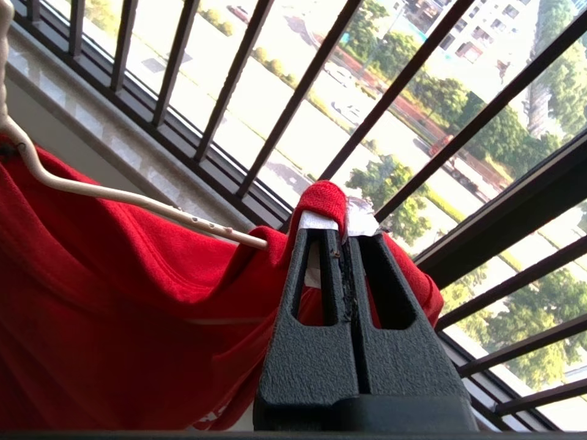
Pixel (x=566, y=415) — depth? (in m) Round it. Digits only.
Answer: 0.96
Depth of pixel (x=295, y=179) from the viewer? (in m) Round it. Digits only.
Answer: 0.94
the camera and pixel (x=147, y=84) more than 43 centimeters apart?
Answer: Yes
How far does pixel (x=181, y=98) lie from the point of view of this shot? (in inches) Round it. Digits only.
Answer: 39
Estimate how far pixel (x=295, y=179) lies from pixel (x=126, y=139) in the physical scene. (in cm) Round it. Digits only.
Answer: 40
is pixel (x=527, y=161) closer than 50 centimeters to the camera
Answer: No
